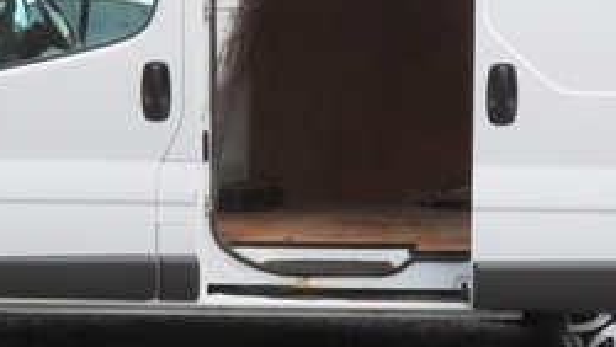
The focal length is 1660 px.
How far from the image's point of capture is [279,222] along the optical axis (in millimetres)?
7828

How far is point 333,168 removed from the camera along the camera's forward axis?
8855 mm

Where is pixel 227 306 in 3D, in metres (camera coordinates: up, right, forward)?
(-0.54, -0.32, 6.70)

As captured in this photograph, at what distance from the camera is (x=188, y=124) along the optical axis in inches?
258

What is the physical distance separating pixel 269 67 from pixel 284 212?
0.92 metres

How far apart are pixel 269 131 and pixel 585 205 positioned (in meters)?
2.59

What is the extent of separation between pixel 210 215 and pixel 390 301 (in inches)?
31.6

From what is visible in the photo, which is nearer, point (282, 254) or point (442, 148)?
point (282, 254)

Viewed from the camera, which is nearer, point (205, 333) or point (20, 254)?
point (20, 254)

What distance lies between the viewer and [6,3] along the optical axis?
6.69 meters

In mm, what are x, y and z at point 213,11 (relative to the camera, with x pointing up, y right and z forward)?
(652, -380, 6641)

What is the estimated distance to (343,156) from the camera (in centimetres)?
889

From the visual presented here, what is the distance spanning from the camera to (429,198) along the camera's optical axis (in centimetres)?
877

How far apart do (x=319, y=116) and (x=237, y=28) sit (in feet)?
4.19

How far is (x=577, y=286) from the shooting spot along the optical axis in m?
6.52

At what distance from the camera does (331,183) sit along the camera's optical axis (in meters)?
8.83

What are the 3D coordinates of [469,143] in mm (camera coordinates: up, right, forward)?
(157, 853, 8820)

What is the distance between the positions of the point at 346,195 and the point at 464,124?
0.73m

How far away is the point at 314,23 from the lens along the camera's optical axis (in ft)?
29.3

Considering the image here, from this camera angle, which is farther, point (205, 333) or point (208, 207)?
point (205, 333)

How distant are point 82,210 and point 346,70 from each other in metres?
2.75
